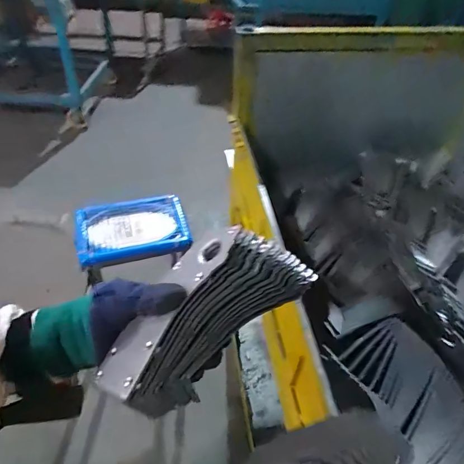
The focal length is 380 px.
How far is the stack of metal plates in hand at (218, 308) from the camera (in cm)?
34.6
